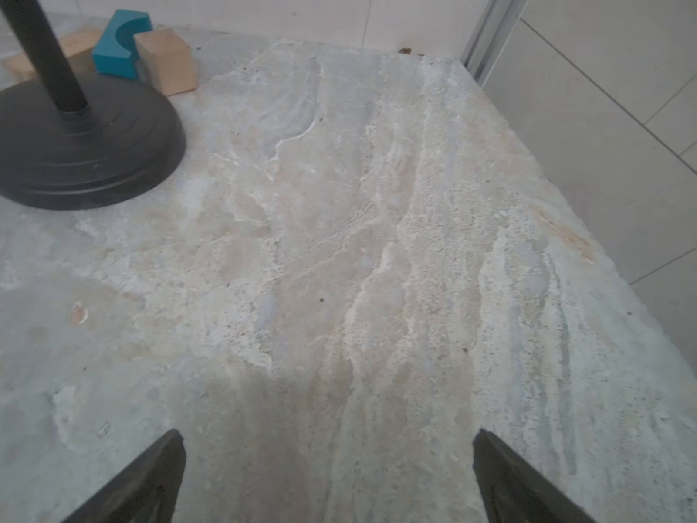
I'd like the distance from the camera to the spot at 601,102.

Maybe 0.255 metres.

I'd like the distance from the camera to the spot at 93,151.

Maybe 0.176 metres.

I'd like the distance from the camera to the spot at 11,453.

Maybe 0.101 metres.

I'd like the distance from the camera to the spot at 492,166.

Maybe 0.289 metres.

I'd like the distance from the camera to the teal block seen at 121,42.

Maybe 0.231 metres.

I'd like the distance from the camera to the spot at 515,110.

Maybe 0.310 metres.

